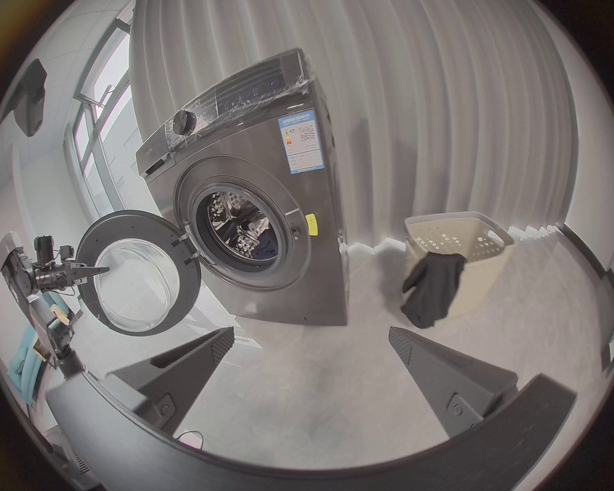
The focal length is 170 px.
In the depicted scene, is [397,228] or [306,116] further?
[397,228]

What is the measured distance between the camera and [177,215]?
458 millimetres

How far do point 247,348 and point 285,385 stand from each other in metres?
0.238

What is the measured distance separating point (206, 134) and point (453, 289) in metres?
0.740

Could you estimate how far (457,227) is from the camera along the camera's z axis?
53.8 centimetres

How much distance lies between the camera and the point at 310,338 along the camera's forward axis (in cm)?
62.5

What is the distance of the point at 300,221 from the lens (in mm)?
387

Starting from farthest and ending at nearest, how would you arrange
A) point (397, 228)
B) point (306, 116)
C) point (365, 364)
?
point (397, 228)
point (365, 364)
point (306, 116)

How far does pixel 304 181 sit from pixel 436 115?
0.825 metres

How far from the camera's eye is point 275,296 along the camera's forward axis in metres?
0.578

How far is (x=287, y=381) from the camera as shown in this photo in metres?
0.491

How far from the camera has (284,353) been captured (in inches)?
23.18

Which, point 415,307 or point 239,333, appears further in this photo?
point 239,333

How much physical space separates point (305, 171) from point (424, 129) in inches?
28.89

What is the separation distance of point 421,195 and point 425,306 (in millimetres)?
632

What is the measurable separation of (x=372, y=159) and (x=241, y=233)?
74.4 centimetres

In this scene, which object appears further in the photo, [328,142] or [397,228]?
[397,228]

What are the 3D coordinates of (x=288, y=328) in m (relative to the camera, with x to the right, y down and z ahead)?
(-0.084, 0.372, 0.681)

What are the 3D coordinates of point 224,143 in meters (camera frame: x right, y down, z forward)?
(-0.179, -0.217, 0.298)

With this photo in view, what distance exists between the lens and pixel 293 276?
1.649ft

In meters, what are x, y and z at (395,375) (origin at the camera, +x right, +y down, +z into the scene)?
(0.296, 0.442, 0.425)

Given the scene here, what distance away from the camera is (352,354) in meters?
0.530

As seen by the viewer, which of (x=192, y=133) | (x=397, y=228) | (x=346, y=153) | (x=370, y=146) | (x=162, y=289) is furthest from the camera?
(x=397, y=228)
